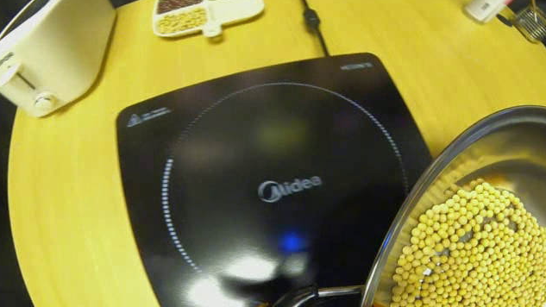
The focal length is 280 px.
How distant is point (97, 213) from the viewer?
202 mm

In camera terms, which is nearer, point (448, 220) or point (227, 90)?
point (448, 220)

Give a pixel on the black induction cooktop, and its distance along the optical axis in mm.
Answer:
[267, 164], 207 mm

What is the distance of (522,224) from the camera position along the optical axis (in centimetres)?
15.5

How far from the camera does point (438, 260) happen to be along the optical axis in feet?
0.518

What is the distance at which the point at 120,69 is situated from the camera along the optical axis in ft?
0.908

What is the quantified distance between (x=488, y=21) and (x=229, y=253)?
0.562m

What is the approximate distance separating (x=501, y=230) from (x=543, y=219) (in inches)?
2.35

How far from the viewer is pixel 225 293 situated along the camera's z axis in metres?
0.168

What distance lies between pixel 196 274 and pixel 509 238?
0.824 ft

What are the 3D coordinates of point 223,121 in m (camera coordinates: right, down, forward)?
(-0.040, -0.030, 0.222)

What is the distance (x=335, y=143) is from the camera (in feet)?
0.702

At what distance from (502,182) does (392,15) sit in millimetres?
287

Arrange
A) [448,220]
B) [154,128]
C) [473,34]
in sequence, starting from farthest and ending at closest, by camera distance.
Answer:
[473,34], [154,128], [448,220]

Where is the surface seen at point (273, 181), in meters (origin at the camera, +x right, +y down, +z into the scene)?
(0.000, 0.023, 0.201)

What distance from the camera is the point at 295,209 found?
0.631 feet

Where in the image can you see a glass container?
(533,21)

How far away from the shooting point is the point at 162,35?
277 millimetres

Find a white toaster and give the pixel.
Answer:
[47,43]

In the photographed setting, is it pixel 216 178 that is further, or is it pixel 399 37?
pixel 399 37
